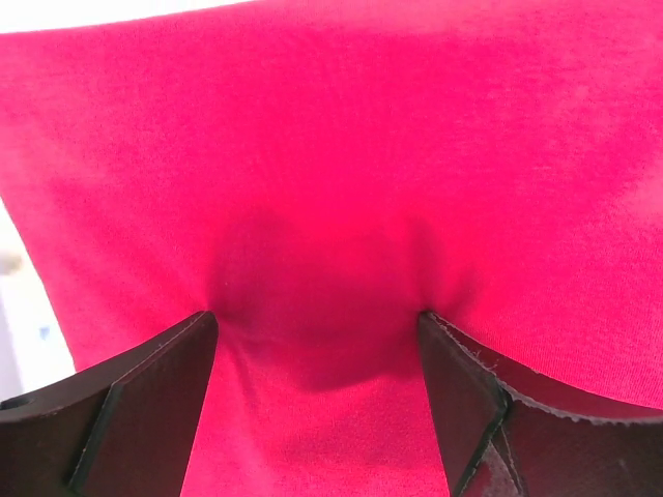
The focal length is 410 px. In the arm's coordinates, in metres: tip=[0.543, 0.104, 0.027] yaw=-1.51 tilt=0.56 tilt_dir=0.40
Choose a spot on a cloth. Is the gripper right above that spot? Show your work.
Cloth: pixel (321, 171)
Spot straight below the gripper: (315, 318)
Gap right in the image ≈ 0.002 m
Gap up in the image ≈ 0.053 m
Image right, in the arm's axes = (cos(yaw), sin(yaw)) = (cos(-1.51), sin(-1.51)) = (0.061, -0.998)
Image up, in the arm's axes = (-sin(yaw), cos(yaw)) = (0.998, 0.061)
Move = gap right × image right + gap up × image up = 0.002 × (0.061, -0.998) + 0.053 × (0.998, 0.061) = (0.053, 0.001) m
Target = tip + move = (0.543, 0.104) + (0.053, 0.001) = (0.596, 0.105) m
Length of the move = √(0.053² + 0.001²) = 0.053 m
Lined up (within 0.02 m)? 0.053 ≥ 0.02, so no
